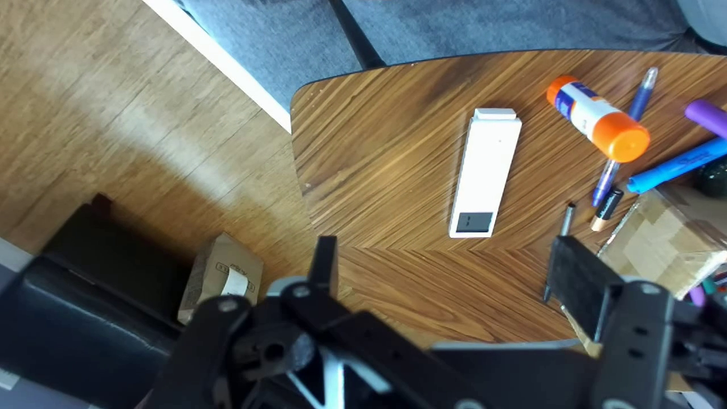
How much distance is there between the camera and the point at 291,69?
2.690ft

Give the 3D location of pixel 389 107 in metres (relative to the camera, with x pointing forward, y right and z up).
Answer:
(0.362, 0.022, 0.084)

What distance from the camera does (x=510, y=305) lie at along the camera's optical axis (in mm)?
520

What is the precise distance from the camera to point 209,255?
1.506 meters

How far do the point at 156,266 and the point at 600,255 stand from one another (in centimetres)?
146.0

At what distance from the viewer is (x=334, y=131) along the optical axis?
37.2 cm

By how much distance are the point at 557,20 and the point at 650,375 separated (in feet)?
2.858

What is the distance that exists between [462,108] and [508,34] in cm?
54.1

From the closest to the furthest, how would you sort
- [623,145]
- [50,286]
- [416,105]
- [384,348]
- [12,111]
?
[384,348]
[623,145]
[416,105]
[50,286]
[12,111]

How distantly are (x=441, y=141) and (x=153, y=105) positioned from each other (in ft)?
4.010

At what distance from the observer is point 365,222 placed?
0.434 meters

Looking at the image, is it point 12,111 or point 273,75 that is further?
point 12,111

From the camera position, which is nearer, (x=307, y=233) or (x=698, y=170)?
(x=698, y=170)

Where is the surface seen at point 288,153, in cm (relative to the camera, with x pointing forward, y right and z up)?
(144.1, -26.0, 17.6)

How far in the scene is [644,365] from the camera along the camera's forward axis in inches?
3.13

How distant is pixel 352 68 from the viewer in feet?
2.715

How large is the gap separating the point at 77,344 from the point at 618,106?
60.26 inches

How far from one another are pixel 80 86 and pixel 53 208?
1.701 feet

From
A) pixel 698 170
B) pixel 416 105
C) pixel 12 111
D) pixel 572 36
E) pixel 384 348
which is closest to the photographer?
pixel 384 348

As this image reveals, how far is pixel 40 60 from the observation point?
48.80 inches

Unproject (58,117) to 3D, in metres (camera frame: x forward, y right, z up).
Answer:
(1.338, -0.969, 0.276)

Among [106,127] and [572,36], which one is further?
[106,127]

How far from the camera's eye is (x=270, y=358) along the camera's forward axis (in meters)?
0.113
